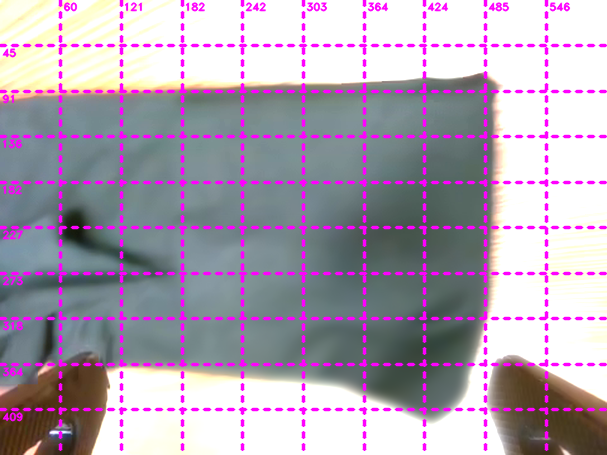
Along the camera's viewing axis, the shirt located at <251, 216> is twenty-seven centimetres out.
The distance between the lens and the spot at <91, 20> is twenty-eight centimetres.
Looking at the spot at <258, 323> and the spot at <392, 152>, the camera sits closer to the spot at <392, 152>.
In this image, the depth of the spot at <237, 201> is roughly twenty-seven centimetres.
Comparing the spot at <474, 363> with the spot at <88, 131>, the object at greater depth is the spot at <88, 131>.
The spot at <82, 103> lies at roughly twenty-nine centimetres from the camera.
